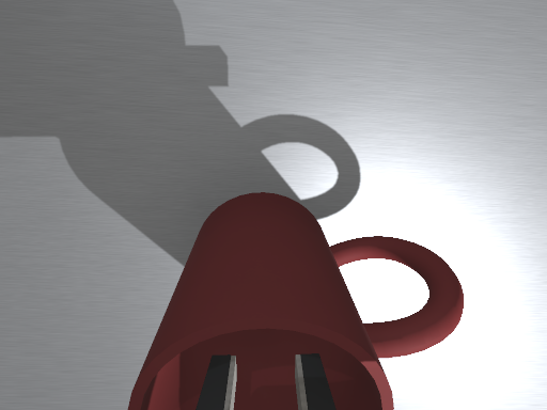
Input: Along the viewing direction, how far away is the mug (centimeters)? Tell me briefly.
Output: Around 8.2 cm.
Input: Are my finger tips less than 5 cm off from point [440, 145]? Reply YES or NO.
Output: NO.
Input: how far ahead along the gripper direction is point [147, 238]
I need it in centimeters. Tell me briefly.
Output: Estimated 6.5 cm.
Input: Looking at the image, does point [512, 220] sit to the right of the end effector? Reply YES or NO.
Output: YES.
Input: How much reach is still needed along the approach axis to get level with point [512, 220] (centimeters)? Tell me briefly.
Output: Something like 6.7 cm.
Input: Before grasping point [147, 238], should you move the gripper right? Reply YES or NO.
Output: NO.
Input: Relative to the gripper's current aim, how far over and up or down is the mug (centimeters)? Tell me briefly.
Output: 0.5 cm right and 3.9 cm up, roughly.
